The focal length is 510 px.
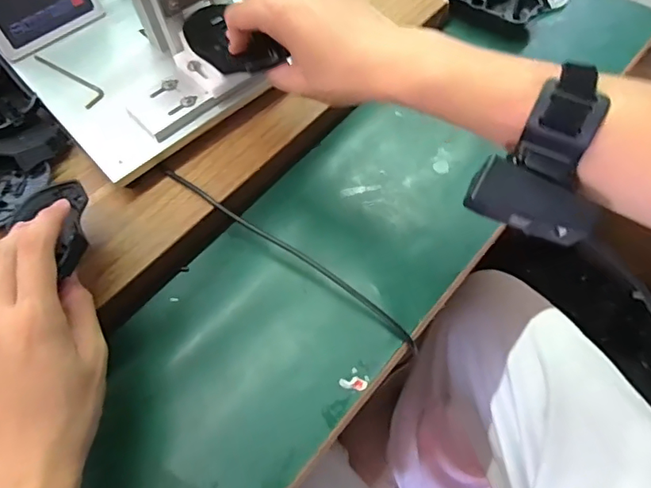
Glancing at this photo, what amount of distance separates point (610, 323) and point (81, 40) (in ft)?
3.043

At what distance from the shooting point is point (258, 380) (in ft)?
1.241

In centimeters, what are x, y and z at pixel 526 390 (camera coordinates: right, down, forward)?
(19.2, 13.8, 50.4)

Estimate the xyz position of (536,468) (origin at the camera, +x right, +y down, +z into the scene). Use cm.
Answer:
(19.2, 20.2, 48.4)

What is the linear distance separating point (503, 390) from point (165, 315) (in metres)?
0.332

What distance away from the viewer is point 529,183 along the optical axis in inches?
11.59

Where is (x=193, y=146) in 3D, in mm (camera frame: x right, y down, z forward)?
(-119, -89, 452)

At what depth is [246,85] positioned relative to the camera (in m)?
0.439

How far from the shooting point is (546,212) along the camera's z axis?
29.6cm

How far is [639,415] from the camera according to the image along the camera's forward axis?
0.476 metres

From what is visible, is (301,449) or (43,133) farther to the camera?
(43,133)

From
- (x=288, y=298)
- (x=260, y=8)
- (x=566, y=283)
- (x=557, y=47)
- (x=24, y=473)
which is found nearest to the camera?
(x=24, y=473)

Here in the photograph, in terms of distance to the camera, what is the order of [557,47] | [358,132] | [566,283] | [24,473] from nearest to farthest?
[24,473] → [358,132] → [557,47] → [566,283]

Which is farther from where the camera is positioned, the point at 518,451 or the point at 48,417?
the point at 518,451

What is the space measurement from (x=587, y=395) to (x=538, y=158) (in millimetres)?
288

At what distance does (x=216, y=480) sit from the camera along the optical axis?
344mm

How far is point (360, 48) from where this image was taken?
32.1 centimetres

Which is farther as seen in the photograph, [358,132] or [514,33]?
[514,33]

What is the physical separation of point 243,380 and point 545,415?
0.292 metres

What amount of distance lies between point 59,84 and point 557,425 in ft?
1.839

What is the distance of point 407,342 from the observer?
38.4cm

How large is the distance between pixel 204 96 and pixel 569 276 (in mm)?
765

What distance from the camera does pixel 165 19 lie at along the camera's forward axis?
0.423 m
